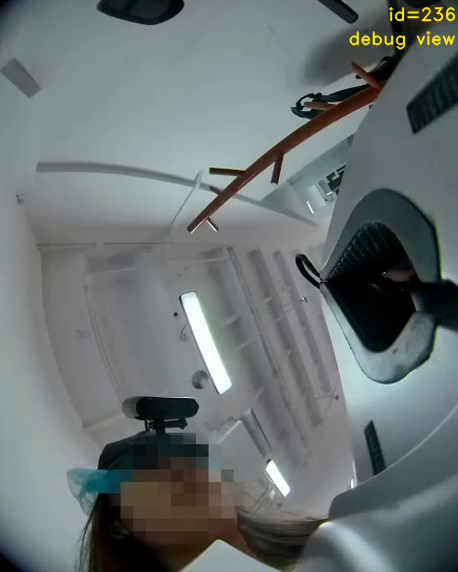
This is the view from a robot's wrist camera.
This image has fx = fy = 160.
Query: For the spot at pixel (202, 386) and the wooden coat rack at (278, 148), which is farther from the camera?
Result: The spot at pixel (202, 386).
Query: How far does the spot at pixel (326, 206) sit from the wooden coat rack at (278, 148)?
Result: 464 cm.
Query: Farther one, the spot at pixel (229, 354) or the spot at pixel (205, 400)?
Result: The spot at pixel (229, 354).
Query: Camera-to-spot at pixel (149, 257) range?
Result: 187 cm.
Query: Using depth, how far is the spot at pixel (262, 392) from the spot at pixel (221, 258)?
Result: 245 cm.
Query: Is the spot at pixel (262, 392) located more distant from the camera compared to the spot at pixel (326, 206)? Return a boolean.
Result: False
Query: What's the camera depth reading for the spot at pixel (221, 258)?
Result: 262 cm.
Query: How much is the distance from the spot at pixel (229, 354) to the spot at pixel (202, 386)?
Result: 94 cm.
